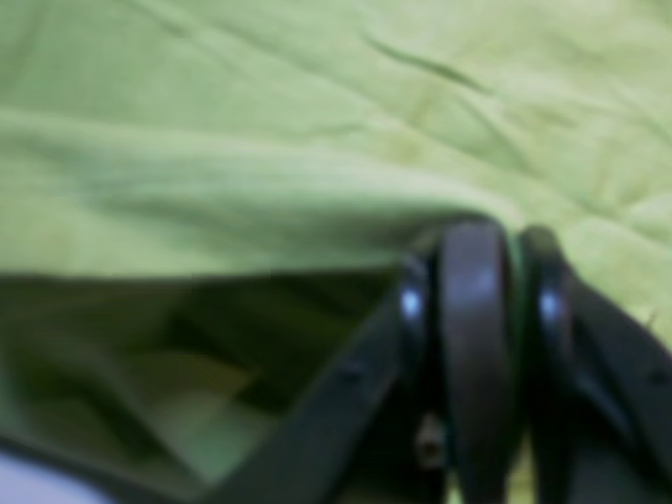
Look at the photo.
Could you estimate how far pixel (140, 77) is from the camera in metres? Answer in JSON.
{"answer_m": 0.178}
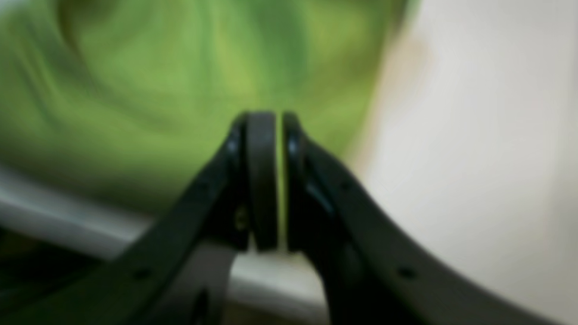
Could you estimate how far pixel (490, 213) is from the camera in metres? Answer in JSON.
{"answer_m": 0.216}
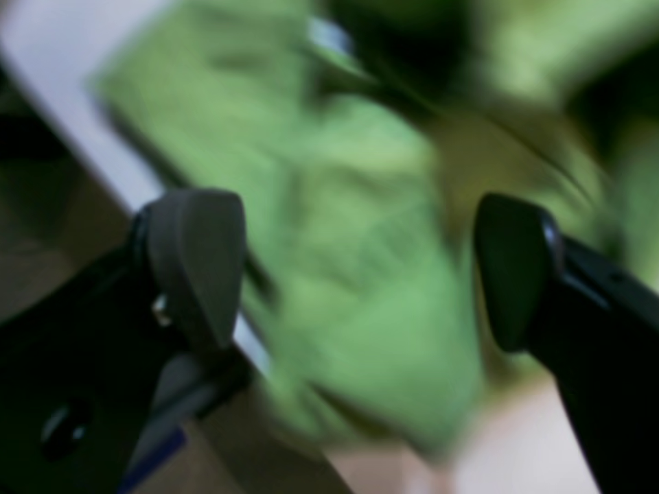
Could you estimate how far pixel (167, 115) is from the camera in metres? Answer in JSON.
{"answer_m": 0.181}
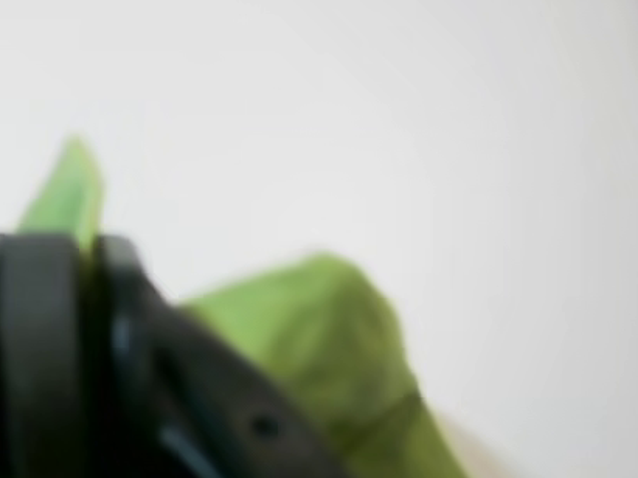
Could you estimate how far pixel (233, 96) is from the camera in metres? Answer in JSON.
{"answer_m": 0.200}
